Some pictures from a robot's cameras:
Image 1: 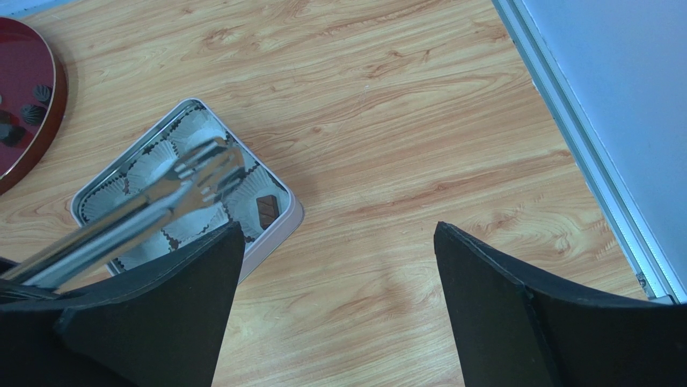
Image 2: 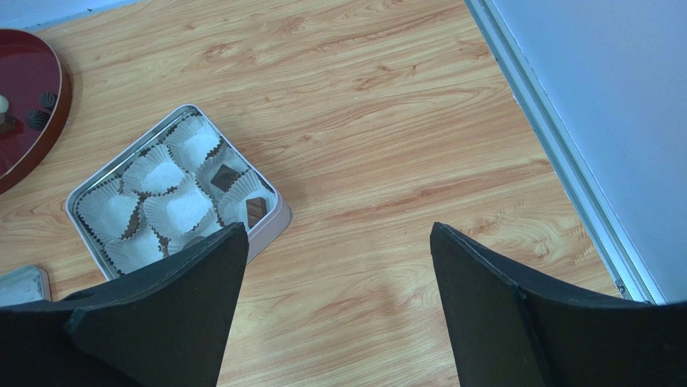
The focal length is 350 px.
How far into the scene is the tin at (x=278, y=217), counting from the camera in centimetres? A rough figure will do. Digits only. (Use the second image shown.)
36

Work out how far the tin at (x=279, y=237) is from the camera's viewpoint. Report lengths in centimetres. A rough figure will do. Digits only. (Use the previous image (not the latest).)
36

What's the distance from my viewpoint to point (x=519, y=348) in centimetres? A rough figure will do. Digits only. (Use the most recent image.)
7

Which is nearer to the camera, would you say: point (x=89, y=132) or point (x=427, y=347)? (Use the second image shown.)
point (x=427, y=347)

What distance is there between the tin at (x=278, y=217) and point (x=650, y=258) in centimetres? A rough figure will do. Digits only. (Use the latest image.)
40

